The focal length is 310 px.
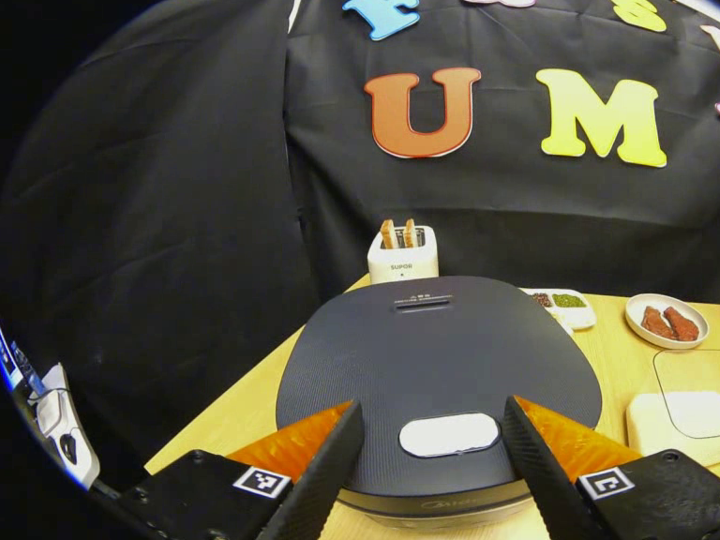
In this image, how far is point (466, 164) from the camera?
2.247 feet

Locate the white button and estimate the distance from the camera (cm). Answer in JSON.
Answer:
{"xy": [448, 434], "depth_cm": 11.8}

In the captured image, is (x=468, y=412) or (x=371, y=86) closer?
(x=468, y=412)

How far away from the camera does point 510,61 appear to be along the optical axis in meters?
0.527

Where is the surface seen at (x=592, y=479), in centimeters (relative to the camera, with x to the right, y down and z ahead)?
(5.9, 6.9, 4.4)

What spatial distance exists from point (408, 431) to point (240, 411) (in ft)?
1.177

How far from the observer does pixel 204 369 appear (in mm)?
770

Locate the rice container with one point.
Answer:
(682, 425)

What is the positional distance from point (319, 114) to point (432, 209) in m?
0.481

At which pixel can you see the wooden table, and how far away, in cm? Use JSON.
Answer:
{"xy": [260, 403], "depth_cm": 39.3}

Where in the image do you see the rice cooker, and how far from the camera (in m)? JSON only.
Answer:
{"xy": [438, 366], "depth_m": 0.167}

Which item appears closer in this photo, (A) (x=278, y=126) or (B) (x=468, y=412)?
(B) (x=468, y=412)

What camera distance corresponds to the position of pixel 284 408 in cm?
15.9

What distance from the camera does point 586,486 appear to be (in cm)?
4.3

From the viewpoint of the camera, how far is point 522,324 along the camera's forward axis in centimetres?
18.7

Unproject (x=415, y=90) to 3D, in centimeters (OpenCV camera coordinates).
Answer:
(10.8, -55.7, 67.0)

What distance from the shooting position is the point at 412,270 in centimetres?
48.0

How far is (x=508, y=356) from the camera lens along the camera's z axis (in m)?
0.159

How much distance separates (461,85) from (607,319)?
739mm

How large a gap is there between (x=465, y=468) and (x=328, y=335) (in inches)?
5.71
